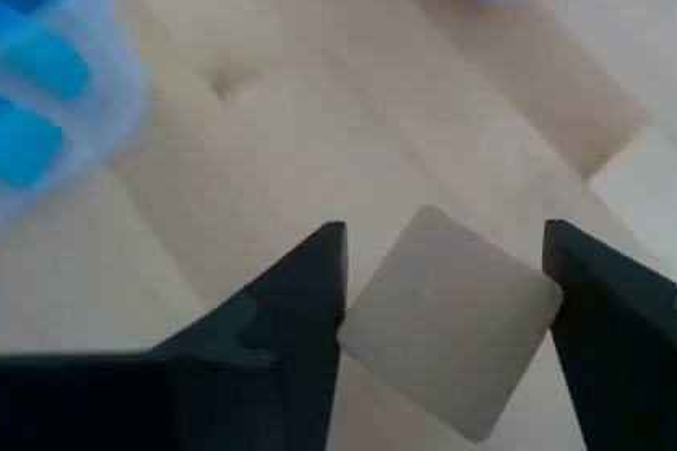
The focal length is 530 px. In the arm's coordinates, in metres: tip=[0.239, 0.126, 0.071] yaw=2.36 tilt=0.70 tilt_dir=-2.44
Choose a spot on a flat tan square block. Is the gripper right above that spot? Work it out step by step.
Flat tan square block: at (448, 322)
Spot straight below the gripper: (448, 246)
Error right in the image ≈ -0.003 m
Error up in the image ≈ -0.016 m
Image right, in the arm's axes = (cos(yaw), sin(yaw)) = (cos(2.36), sin(2.36)) = (-0.710, 0.704)
Image up, in the arm's axes = (-sin(yaw), cos(yaw)) = (-0.704, -0.710)
Move = error right × image right + error up × image up = -0.003 × (-0.710, 0.704) + (-0.016) × (-0.704, -0.710) = (0.013, 0.009) m
New position = tip + move = (0.239, 0.126) + (0.013, 0.009) = (0.252, 0.135) m
Distance to move = √(0.013² + 0.009²) = 0.016 m
Lined up (within 0.02 m)? 0.016 < 0.02, so yes
